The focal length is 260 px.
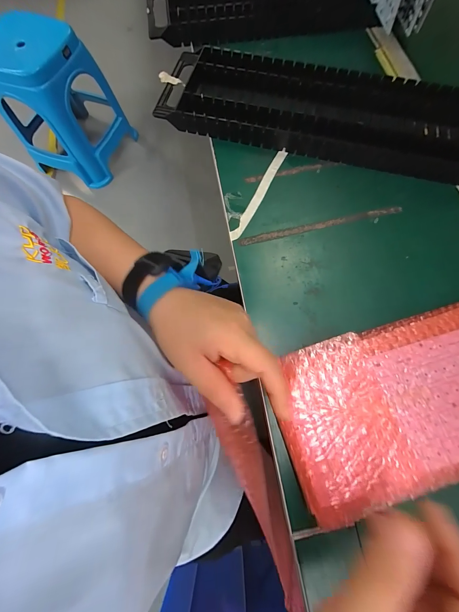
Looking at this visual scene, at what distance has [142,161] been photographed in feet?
4.302

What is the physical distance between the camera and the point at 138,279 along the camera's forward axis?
241mm

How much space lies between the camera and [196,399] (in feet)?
1.024

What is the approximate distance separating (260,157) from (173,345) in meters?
0.271

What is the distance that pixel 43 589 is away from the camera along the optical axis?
132 millimetres

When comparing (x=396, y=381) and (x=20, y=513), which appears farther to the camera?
(x=396, y=381)

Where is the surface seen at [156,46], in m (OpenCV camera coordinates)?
(-0.461, -1.657, 1.417)

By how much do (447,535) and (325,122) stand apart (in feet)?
1.241

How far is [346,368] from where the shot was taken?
0.814 feet

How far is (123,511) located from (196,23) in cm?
56.7

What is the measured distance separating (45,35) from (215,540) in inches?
57.04

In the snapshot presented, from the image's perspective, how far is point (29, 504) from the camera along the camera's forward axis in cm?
13.7

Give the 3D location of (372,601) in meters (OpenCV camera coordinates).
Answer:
(0.071, 0.142, 0.154)

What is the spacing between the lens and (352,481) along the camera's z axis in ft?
0.766

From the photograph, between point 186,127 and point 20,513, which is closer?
point 20,513

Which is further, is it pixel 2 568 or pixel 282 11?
pixel 282 11

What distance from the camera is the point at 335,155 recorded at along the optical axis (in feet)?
1.042

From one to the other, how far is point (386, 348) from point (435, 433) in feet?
0.243

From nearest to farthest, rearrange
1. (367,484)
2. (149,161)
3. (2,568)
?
(2,568), (367,484), (149,161)

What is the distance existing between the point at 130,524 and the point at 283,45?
61.3 cm

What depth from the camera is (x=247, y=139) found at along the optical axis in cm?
32.3

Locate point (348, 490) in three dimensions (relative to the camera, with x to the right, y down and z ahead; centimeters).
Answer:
(9.5, 14.1, 23.2)

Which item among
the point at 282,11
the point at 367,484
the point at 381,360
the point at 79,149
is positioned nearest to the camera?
the point at 367,484
